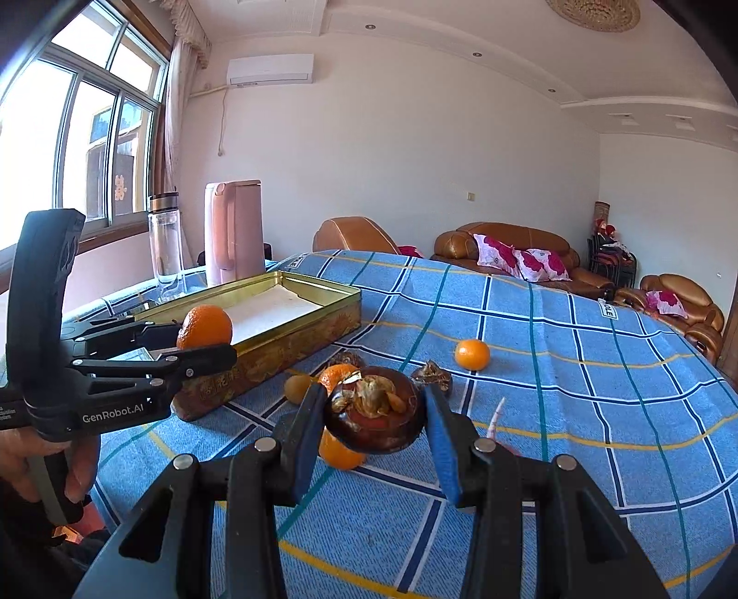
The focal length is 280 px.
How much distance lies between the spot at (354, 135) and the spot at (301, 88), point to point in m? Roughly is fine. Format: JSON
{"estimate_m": 0.7}

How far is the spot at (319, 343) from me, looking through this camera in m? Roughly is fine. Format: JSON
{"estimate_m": 0.3}

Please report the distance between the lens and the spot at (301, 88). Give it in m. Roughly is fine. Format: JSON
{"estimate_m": 1.9}

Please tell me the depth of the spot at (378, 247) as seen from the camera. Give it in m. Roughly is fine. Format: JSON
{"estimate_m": 1.4}

